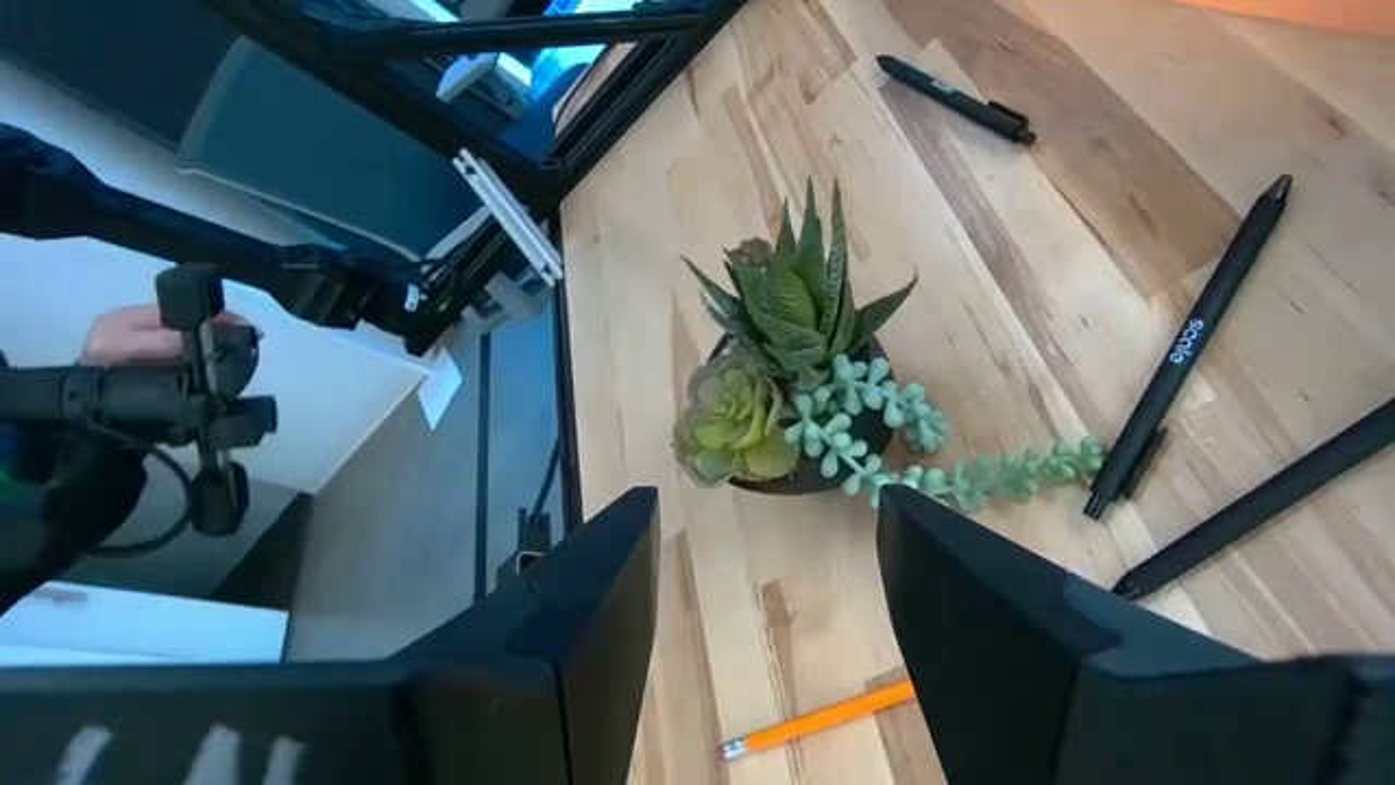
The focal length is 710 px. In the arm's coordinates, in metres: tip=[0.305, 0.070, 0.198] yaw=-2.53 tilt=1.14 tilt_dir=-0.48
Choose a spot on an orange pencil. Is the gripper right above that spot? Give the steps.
Orange pencil: at (859, 707)
Where the gripper would land: (1184, 690)
Offset right in the picture ≈ -0.123 m
Offset up in the picture ≈ 0.007 m (as if seen from straight overhead; perspective puts the point's pixel below the landing spot)
Picture right, in the arm's axes = (cos(yaw), sin(yaw)) = (cos(-2.53), sin(-2.53)) = (-0.819, -0.574)
Picture up, in the arm's axes = (-sin(yaw), cos(yaw)) = (0.574, -0.819)
Move = offset right · picture right + offset up · picture up = -0.123 · (-0.819, -0.574) + 0.007 · (0.574, -0.819) = (0.105, 0.065) m
Target = tip + move = (0.305, 0.070) + (0.105, 0.065) = (0.410, 0.135) m
Distance to move = √(0.105² + 0.065²) = 0.123 m
Lined up (within 0.02 m)? 0.123 ≥ 0.02, so no
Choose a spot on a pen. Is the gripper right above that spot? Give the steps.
Pen: at (1136, 448)
Where the gripper would land: (1184, 690)
Offset right in the picture ≈ 0.014 m (as if seen from straight overhead; perspective puts the point's pixel left of the landing spot)
Offset up in the picture ≈ 0.081 m
Picture right, in the arm's axes = (cos(yaw), sin(yaw)) = (cos(-2.53), sin(-2.53)) = (-0.819, -0.574)
Picture up, in the arm's axes = (-sin(yaw), cos(yaw)) = (0.574, -0.819)
Move = offset right · picture right + offset up · picture up = 0.014 · (-0.819, -0.574) + 0.081 · (0.574, -0.819) = (0.035, -0.074) m
Target = tip + move = (0.305, 0.070) + (0.035, -0.074) = (0.340, -0.004) m
Distance to move = √(0.035² + (-0.074)²) = 0.082 m
Lined up (within 0.02 m)? 0.082 ≥ 0.02, so no
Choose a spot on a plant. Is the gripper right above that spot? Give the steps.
Plant: at (792, 319)
Where the gripper would land: (1184, 690)
Offset right in the picture ≈ -0.072 m
Offset up in the picture ≈ 0.139 m
Picture right, in the arm's axes = (cos(yaw), sin(yaw)) = (cos(-2.53), sin(-2.53)) = (-0.819, -0.574)
Picture up, in the arm's axes = (-sin(yaw), cos(yaw)) = (0.574, -0.819)
Move = offset right · picture right + offset up · picture up = -0.072 · (-0.819, -0.574) + 0.139 · (0.574, -0.819) = (0.139, -0.073) m
Target = tip + move = (0.305, 0.070) + (0.139, -0.073) = (0.444, -0.003) m
Distance to move = √(0.139² + (-0.073)²) = 0.157 m
Lined up (within 0.02 m)? 0.157 ≥ 0.02, so no
